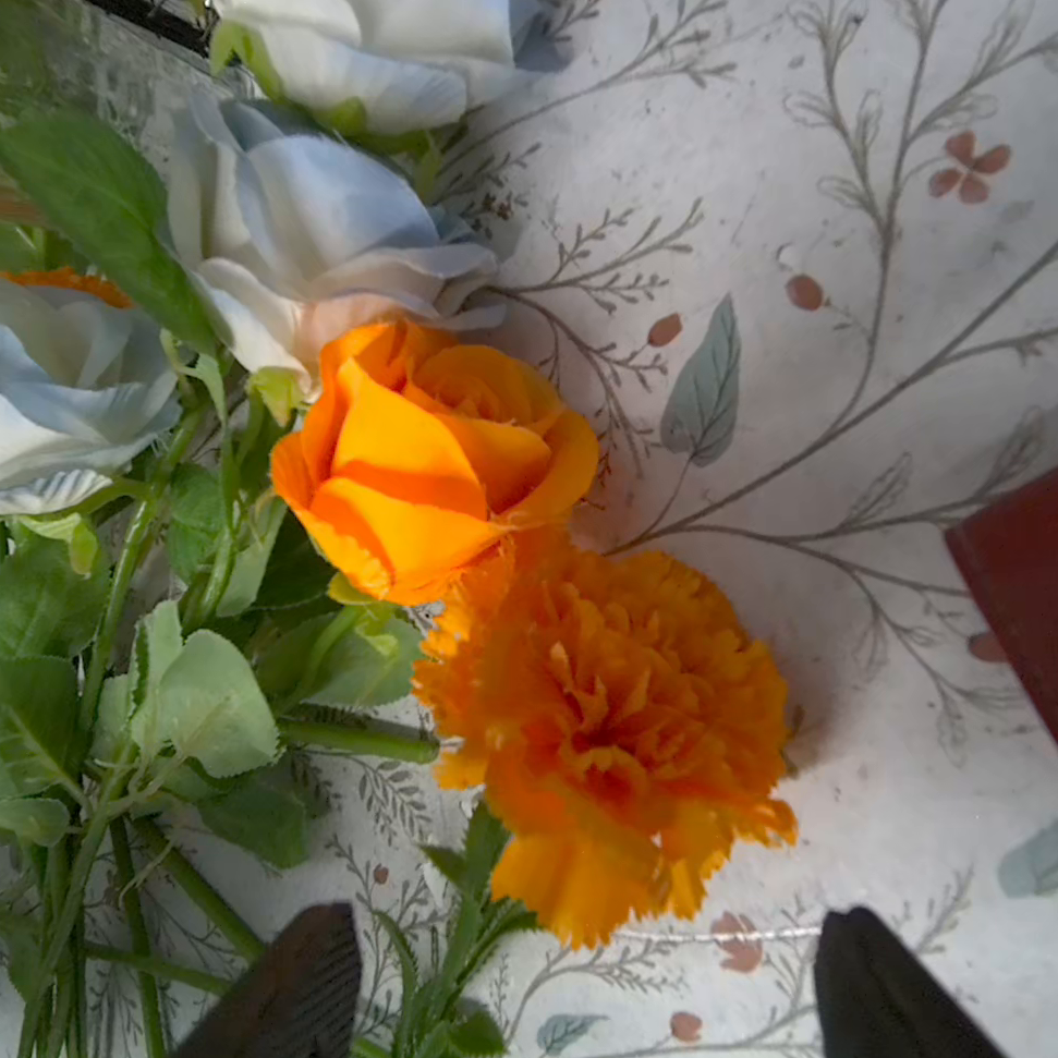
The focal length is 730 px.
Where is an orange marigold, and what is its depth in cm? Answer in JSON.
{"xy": [598, 679], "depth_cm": 13.2}
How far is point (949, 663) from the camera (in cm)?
13.6
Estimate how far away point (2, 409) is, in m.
0.163
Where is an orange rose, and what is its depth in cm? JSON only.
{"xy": [439, 455], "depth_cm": 13.6}
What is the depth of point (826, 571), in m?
0.147
